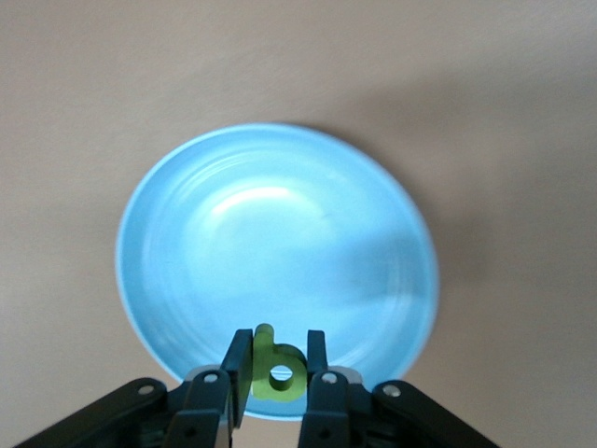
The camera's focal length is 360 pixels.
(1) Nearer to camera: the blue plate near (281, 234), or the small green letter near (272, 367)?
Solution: The small green letter.
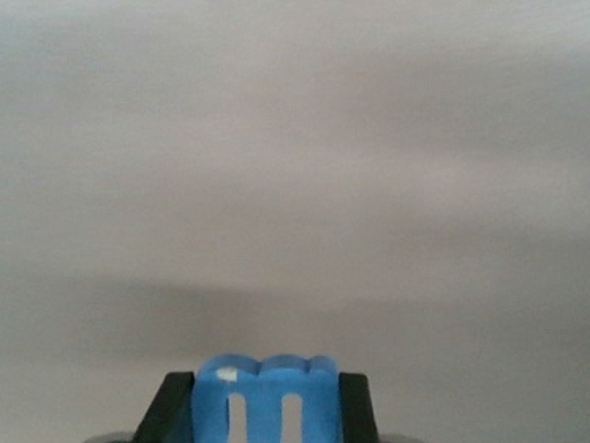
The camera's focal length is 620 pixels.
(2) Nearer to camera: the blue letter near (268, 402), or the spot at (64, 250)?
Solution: The blue letter near (268, 402).
